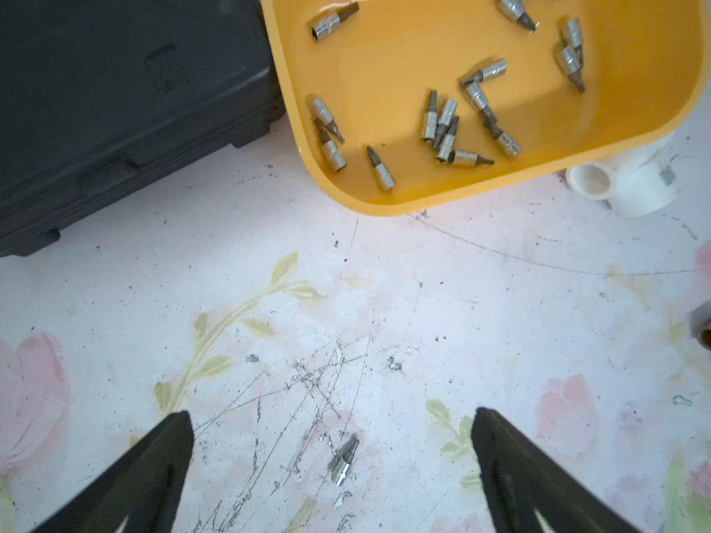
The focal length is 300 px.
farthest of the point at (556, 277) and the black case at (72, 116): The point at (556, 277)
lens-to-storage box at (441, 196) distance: 16.8 centimetres
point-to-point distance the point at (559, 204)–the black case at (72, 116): 32.6 centimetres
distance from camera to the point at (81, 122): 14.0 centimetres
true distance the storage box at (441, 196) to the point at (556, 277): 15.0 centimetres
